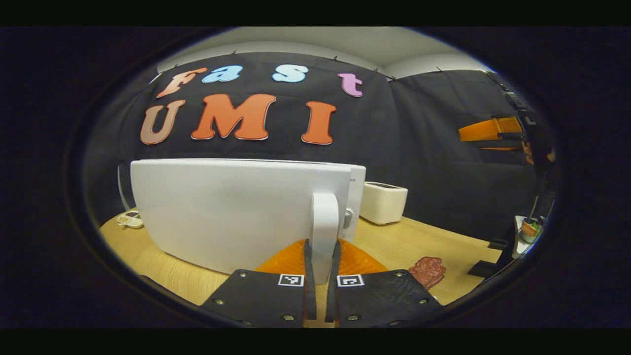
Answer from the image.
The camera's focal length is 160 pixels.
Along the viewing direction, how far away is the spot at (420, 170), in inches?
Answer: Approximately 28.9 in
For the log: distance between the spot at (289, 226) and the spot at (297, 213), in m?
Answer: Approximately 0.018 m
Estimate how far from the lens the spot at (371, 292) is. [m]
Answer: Approximately 0.054 m
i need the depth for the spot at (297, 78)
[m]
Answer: Approximately 0.653 m
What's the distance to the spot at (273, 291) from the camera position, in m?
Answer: Approximately 0.056 m
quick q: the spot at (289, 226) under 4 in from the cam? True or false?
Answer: False
